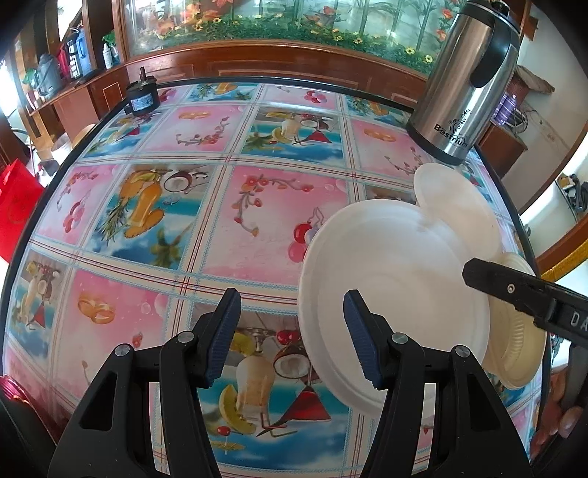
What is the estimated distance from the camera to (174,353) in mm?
64

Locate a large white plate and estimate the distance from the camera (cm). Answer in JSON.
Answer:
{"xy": [396, 283], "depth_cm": 17.1}

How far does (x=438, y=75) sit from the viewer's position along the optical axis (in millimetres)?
219

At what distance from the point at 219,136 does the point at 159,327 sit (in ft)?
0.764

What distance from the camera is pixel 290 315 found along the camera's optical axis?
16.1 centimetres

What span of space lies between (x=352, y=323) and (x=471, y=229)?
0.215 metres

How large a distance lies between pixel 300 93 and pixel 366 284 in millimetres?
347

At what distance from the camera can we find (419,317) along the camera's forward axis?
0.519 feet

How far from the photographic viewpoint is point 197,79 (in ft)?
1.169

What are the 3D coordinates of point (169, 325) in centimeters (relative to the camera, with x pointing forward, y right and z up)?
(14.6, -9.3, -6.4)

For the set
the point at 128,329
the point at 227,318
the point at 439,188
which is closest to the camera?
the point at 227,318

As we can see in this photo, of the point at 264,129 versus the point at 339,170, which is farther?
the point at 264,129

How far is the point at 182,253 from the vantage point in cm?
17.7

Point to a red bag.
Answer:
(15, 206)

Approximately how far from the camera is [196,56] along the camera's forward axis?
2.361 ft

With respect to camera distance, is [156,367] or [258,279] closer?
[156,367]

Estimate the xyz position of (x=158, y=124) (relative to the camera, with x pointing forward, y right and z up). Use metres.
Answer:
(0.275, -0.207, 0.182)

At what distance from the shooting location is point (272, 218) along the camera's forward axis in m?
0.203

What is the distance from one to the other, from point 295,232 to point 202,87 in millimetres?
364

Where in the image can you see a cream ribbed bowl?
[515,349]
